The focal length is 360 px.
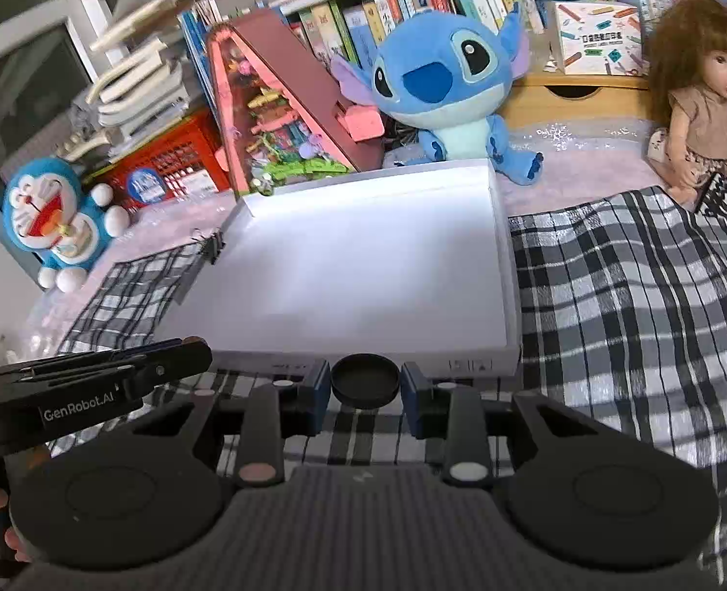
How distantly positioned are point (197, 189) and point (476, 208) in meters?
0.444

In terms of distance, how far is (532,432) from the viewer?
2.62 inches

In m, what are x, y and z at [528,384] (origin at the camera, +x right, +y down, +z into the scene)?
(0.104, 0.057, 0.209)

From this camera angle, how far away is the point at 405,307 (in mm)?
279

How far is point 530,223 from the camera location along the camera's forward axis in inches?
11.76

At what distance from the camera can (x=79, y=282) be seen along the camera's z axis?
1.645 ft

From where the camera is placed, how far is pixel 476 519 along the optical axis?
0.148 feet

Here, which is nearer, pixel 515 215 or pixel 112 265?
pixel 515 215

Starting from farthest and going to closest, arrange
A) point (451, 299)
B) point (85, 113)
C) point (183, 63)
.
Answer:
point (85, 113) > point (183, 63) > point (451, 299)

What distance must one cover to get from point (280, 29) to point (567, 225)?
0.363 m

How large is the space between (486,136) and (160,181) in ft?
1.724

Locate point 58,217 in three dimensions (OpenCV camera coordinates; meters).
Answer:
(-0.524, -0.127, 0.446)

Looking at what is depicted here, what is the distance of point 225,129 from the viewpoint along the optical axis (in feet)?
1.173

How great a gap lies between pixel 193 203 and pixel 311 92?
295 mm

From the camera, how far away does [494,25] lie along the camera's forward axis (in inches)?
13.63

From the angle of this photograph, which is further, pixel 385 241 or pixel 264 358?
pixel 385 241

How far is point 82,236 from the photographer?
0.499 m

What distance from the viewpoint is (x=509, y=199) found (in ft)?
1.094

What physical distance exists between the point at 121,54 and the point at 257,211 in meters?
0.631

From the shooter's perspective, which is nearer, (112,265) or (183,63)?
(183,63)

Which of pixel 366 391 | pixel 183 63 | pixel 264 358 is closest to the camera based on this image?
pixel 366 391

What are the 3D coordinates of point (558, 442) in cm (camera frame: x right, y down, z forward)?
(3.9, 3.0, 6.1)

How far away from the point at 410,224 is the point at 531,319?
0.151 metres
